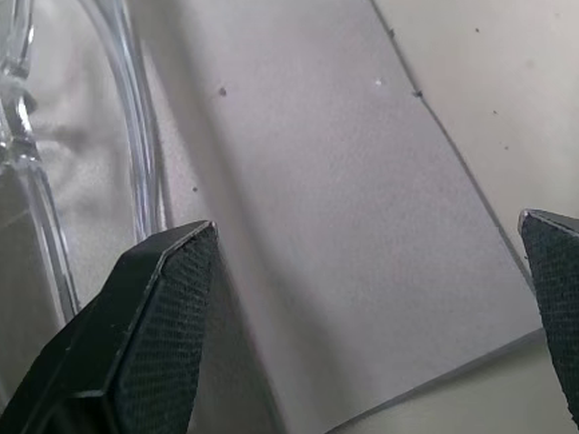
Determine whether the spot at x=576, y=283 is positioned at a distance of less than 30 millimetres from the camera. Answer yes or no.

No.

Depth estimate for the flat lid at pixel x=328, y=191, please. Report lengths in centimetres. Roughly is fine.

13 centimetres.

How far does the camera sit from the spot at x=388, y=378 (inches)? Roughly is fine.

5 inches, roughly.

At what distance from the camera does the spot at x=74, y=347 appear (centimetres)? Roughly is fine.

Looks like 6 centimetres.

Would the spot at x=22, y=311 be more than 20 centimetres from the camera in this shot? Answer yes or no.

No.

